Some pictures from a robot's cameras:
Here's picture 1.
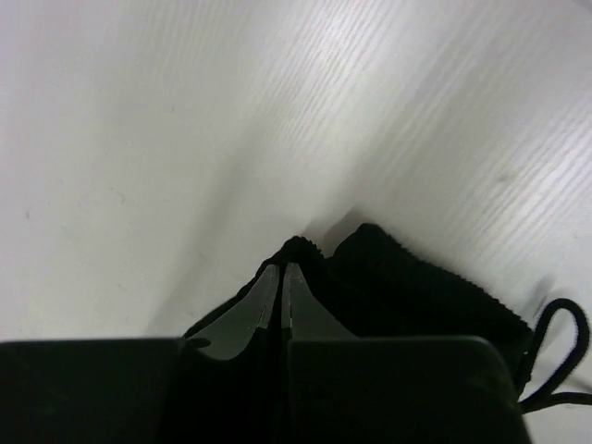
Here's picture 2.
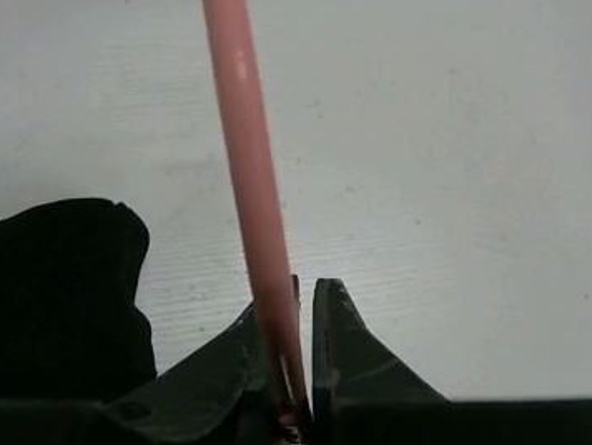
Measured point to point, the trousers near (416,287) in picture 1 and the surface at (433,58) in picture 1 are 105mm apart.
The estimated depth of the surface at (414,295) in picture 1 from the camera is 179mm.
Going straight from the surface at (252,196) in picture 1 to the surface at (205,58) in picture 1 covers 71mm.
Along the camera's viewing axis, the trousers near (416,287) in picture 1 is 179mm out.
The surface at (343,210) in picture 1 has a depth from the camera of 187mm.
